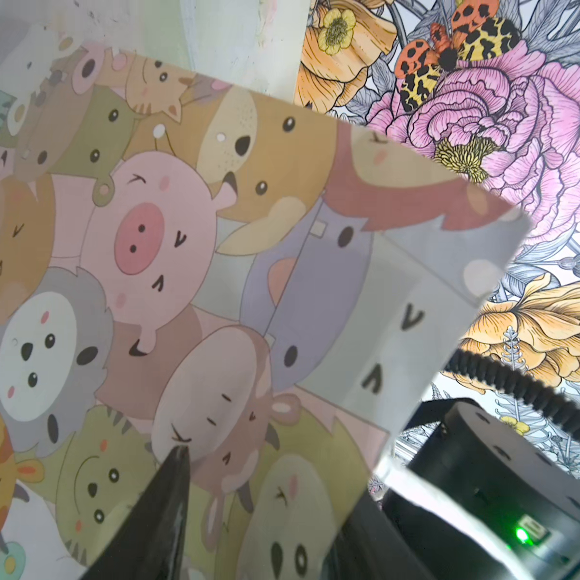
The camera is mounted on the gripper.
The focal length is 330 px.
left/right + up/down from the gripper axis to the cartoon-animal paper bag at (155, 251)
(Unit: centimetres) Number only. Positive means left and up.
+3.4, +4.7
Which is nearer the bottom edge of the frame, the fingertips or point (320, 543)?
point (320, 543)
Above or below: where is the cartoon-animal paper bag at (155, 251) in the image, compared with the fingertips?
above
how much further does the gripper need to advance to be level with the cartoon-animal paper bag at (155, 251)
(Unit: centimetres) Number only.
3.9
